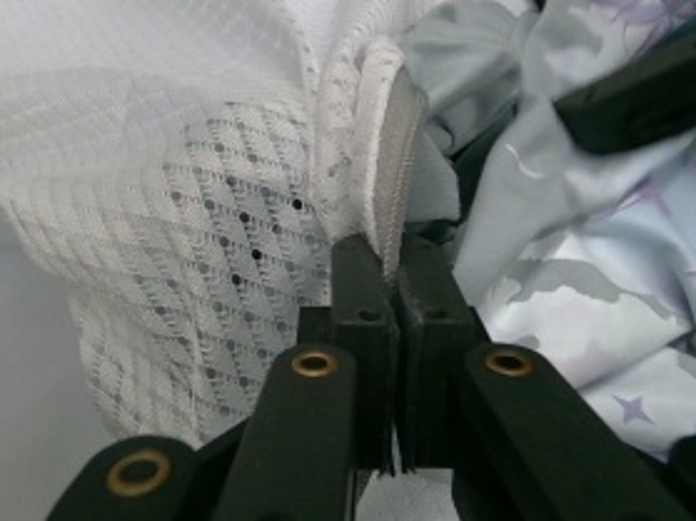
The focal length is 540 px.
(1) Estimate depth: the floral cloth at (669, 258). No need to be exact. Use a full sentence.
Solution: The camera sees the floral cloth at (669, 258) at a depth of 14cm.
(2) The spot at pixel (258, 427) nearer to the lens than the spot at pixel (218, 412)?
Solution: Yes
(3) Say the depth of the spot at pixel (472, 434). No need to be exact. Use a full sentence.
Solution: In camera coordinates, the spot at pixel (472, 434) has a depth of 7cm.
(4) How far does the spot at pixel (425, 163) lie from the point of view of this shot? No need to be exact. Use a full sentence.
Solution: In camera coordinates, the spot at pixel (425, 163) has a depth of 12cm.
